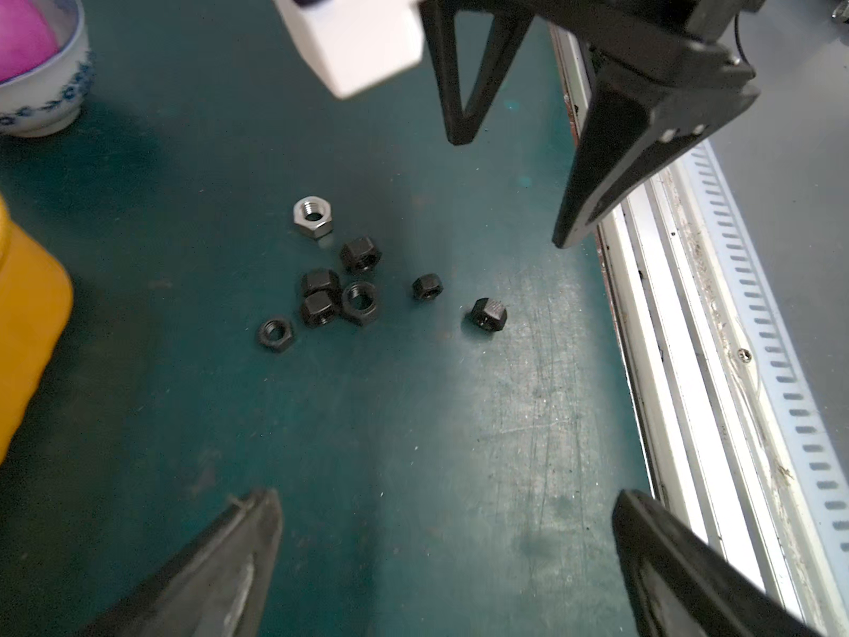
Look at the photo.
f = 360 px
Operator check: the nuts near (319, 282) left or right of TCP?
left
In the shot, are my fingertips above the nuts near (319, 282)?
no
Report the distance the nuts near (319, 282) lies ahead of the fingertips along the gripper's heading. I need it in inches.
5 in
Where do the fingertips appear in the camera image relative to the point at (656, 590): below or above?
above
